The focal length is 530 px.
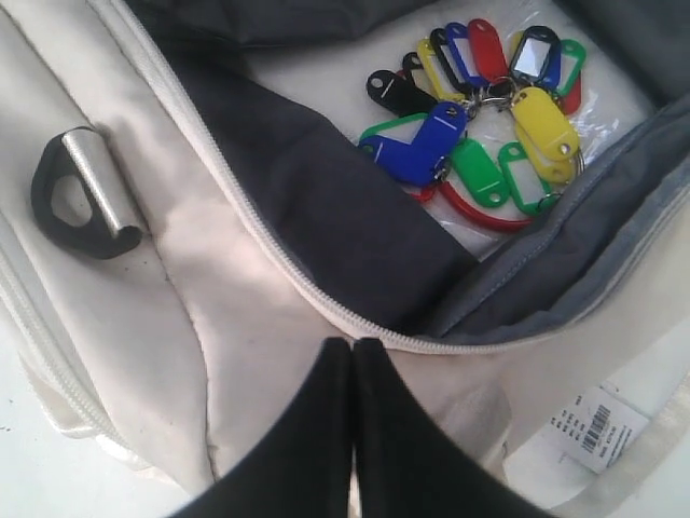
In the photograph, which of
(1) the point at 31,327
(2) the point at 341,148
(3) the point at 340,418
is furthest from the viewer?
(2) the point at 341,148

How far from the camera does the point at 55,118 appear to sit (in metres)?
0.19

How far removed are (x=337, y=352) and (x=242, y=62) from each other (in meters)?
0.26

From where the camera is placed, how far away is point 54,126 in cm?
18.5

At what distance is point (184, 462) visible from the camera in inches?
5.88

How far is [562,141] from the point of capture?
308mm

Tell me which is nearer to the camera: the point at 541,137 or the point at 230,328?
the point at 230,328

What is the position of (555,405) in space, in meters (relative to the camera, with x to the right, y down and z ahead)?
(0.127, 0.102, 0.321)

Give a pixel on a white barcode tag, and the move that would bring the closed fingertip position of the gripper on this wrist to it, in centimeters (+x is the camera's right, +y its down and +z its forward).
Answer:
(593, 426), offset (15.1, 8.5, 20.7)

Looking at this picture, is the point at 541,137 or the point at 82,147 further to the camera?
the point at 541,137

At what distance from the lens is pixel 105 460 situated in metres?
0.31

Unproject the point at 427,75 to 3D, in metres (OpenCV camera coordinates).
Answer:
(0.051, -0.097, 0.325)

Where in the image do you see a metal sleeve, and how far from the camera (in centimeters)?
[81,194], 17.6 centimeters

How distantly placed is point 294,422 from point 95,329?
0.10m

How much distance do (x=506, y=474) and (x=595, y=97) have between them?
0.782 feet

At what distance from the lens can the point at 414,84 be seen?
0.32 m

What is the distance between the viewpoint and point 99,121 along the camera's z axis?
0.18 meters

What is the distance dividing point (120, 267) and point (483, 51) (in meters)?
0.25

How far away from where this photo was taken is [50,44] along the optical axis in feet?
0.63
